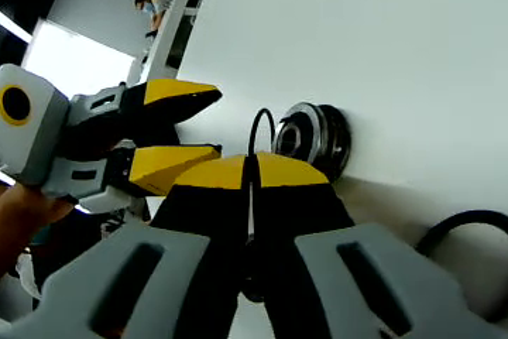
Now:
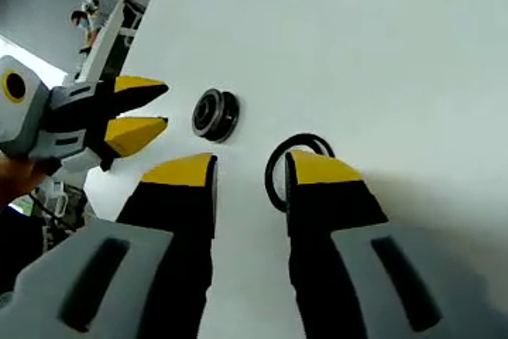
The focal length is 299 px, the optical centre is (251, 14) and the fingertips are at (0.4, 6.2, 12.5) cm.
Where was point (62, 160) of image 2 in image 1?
[80, 200]
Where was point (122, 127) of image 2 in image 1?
[152, 163]
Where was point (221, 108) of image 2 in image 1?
[325, 138]
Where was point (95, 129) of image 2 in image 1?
[119, 159]
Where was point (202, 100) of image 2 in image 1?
[287, 123]
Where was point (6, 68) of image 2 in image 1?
[3, 83]
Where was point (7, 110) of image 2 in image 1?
[8, 137]
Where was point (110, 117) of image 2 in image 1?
[138, 145]
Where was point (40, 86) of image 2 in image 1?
[53, 100]
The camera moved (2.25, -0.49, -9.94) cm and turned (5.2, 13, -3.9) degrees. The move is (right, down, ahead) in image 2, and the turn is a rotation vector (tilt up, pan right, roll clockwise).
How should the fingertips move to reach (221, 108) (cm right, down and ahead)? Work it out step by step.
Match in image 1: (325, 138)
Lens distortion: noticeable, but triangulation still works here
Without the rotation = (325, 138) rotated by (-5.2, -13, 3.9) degrees = (248, 170)
Shift in y = 170 − 108 = 62 px
Pixels from centre = 170 − 14 = 156 px
Depth = (focal length × move down − pixels from centre × move ahead) / shift = (299 × (-0.49) − 156 × (-9.94)) / 62 = (-146.51 − (-1550.64)) / 62 = 1404.13 / 62 = 22.6 cm
Right of the camera ≈ -2.3 cm
Down from the camera ≈ 7.4 cm
From the fingertips = (right, down, depth) − fingertips = (-2.3, 7.4, 22.6) − (0.4, 6.2, 12.5) = (-2.7, 1.2, 10.1) cm
Between the fingers? no
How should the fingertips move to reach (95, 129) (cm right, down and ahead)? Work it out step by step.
Match in image 1: (119, 159)
Lens distortion: noticeable, but triangulation still works here
Without the rotation = (119, 159) rotated by (-5.2, -13, 3.9) degrees = (3, 206)
Shift in x = 3 − 95 = -92 px
Pixels from centre = 3 − 251 = -248 px
Depth = (focal length × move right − pixels from centre × move ahead) / shift = (299 × 2.25 − (-248) × (-9.94)) / (-92) = (672.75 − 2465.12) / (-92) = -1792.37 / (-92) = 19.5 cm
Right of the camera ≈ -11.9 cm
Down from the camera ≈ 8.9 cm
From the fingertips = (right, down, depth) − fingertips = (-11.9, 8.9, 19.5) − (0.4, 6.2, 12.5) = (-12.3, 2.7, 7.0) cm
Between the fingers? no
